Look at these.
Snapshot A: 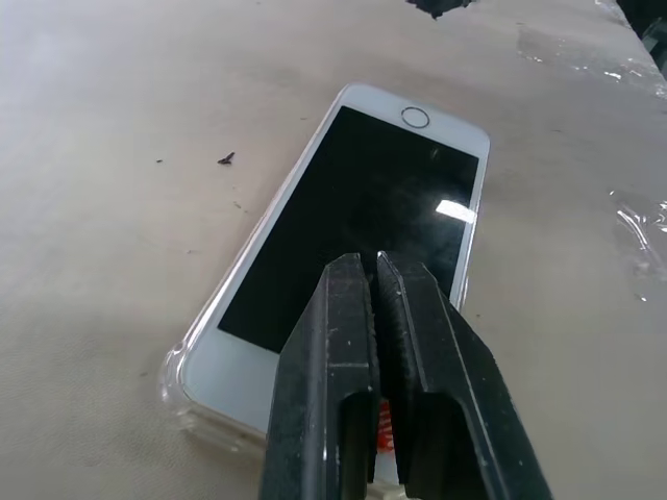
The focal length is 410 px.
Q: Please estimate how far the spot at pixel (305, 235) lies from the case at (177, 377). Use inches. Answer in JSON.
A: {"result_in": 1.9}
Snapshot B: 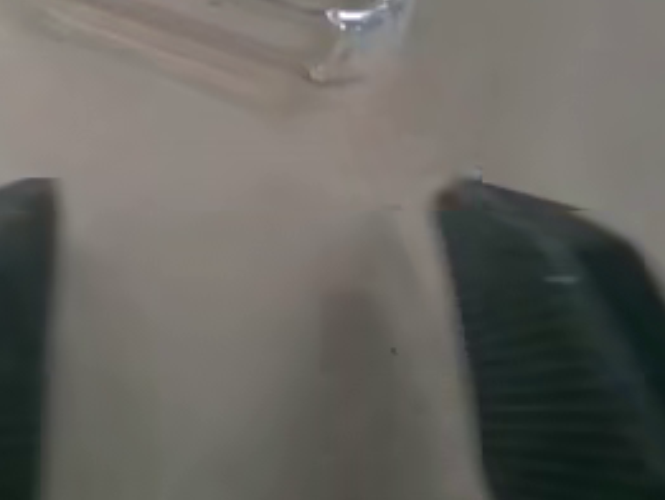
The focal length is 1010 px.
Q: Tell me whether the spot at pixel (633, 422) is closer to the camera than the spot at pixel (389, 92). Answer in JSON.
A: {"result": true}
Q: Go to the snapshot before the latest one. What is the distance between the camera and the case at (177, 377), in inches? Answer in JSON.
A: {"result_in": 3.4}
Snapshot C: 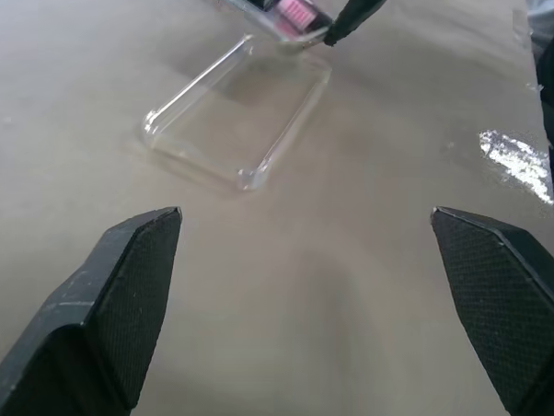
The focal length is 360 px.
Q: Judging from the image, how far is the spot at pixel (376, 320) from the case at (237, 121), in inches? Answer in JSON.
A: {"result_in": 4.5}
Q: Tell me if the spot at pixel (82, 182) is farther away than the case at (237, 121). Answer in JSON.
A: {"result": false}
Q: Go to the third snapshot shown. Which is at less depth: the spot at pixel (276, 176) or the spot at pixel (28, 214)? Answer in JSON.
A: {"result": "spot at pixel (28, 214)"}
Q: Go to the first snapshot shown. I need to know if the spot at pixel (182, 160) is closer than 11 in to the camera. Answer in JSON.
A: {"result": true}
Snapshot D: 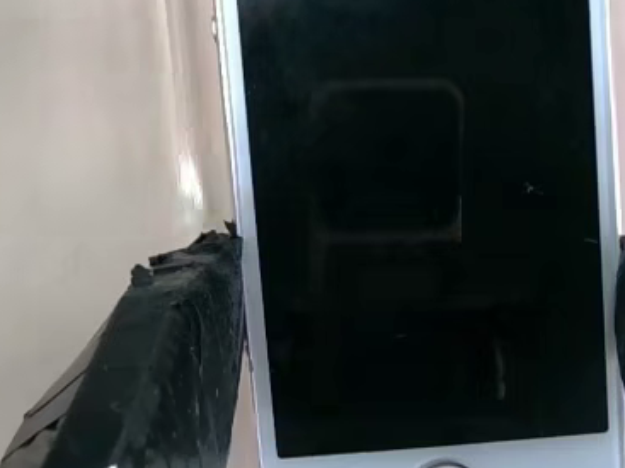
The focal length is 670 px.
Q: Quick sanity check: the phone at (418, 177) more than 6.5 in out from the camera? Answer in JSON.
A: {"result": false}
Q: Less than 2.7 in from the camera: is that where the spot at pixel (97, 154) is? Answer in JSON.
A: {"result": false}
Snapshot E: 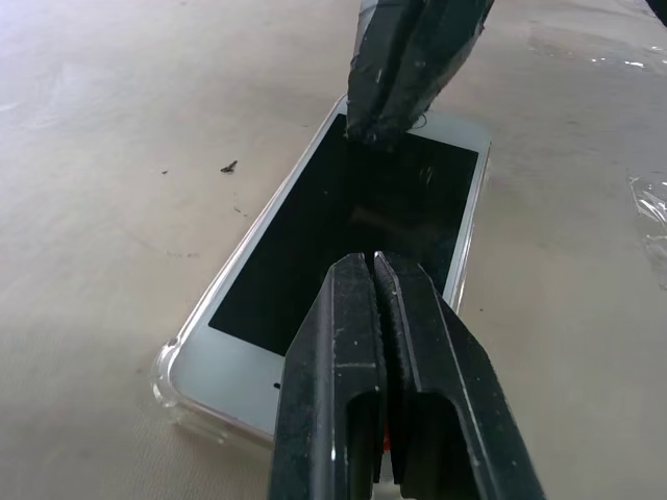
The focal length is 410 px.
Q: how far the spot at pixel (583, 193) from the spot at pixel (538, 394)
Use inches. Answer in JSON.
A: {"result_in": 3.3}
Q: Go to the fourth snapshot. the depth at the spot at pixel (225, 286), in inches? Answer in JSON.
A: {"result_in": 3.3}
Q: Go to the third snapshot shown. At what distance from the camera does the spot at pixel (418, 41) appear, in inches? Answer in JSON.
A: {"result_in": 11.6}
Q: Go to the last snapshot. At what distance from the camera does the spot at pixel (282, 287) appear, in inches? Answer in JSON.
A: {"result_in": 4.0}
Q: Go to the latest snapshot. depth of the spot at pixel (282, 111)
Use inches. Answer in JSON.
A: {"result_in": 6.1}
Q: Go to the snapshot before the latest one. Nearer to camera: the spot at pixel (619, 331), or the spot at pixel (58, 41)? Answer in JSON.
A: {"result": "spot at pixel (619, 331)"}
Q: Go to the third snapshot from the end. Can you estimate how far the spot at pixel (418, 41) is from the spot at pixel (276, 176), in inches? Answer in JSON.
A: {"result_in": 8.4}
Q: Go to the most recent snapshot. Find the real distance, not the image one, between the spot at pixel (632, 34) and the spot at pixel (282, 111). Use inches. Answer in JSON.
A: {"result_in": 8.8}
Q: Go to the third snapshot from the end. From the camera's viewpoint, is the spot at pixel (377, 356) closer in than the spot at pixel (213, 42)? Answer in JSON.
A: {"result": true}
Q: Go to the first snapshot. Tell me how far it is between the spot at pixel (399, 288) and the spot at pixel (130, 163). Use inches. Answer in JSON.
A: {"result_in": 3.7}
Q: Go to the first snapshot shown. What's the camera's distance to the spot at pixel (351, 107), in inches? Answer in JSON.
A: {"result_in": 5.5}
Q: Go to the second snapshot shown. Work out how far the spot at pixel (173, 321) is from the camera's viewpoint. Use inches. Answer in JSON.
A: {"result_in": 4.2}
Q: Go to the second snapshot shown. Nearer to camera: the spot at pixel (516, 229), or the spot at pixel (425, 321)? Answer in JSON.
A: {"result": "spot at pixel (516, 229)"}
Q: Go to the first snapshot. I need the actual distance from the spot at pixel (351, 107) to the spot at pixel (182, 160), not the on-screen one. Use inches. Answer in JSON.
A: {"result_in": 2.3}
